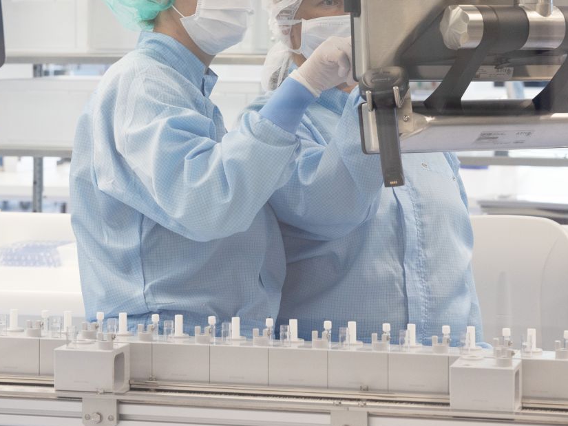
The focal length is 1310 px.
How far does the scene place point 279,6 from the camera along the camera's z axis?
2.26 meters

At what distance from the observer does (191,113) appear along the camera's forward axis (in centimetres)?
184

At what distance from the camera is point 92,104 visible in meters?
1.95

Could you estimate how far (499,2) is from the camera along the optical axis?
1.44 meters

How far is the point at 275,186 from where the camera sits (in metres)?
1.73

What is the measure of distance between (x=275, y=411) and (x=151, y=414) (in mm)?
155

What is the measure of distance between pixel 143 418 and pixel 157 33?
2.26ft

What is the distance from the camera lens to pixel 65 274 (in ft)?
10.2

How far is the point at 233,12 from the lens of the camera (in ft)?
6.64

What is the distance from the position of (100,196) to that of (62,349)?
1.29 feet

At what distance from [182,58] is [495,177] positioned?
542 cm

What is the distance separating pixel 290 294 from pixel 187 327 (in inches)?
9.5

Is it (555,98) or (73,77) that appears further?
(73,77)

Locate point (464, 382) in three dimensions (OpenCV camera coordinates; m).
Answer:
(0.21, 0.20, 1.56)

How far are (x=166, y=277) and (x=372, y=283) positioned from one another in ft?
1.17

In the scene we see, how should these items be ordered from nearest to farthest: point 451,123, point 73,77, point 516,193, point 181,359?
1. point 451,123
2. point 181,359
3. point 73,77
4. point 516,193

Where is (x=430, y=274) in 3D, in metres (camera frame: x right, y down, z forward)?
(0.23, 0.10, 2.14)

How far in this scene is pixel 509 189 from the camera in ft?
23.0

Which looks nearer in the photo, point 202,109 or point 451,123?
point 451,123

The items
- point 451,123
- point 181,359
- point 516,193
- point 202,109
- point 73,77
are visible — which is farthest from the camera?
point 516,193

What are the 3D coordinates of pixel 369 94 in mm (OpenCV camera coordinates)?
(92, -129, 1436)

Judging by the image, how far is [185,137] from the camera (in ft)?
5.93

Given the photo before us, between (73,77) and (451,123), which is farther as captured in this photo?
(73,77)
